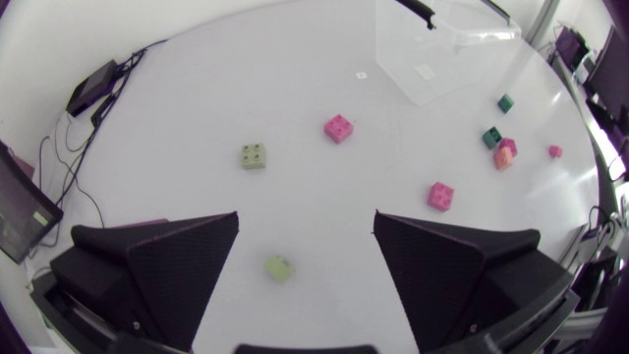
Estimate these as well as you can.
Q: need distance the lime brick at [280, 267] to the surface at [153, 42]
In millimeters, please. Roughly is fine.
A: 732 mm
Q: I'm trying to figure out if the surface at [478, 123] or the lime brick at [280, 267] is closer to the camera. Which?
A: the lime brick at [280, 267]
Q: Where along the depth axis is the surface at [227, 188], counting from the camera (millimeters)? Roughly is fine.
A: 311 mm
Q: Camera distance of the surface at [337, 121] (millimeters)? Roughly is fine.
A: 322 mm
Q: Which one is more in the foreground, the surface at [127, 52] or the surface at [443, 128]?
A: the surface at [443, 128]
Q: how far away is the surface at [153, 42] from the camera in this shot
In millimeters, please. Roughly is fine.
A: 516 mm
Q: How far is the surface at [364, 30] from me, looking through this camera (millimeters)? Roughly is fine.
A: 455 mm
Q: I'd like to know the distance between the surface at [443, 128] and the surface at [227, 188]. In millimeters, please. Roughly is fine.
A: 367 mm
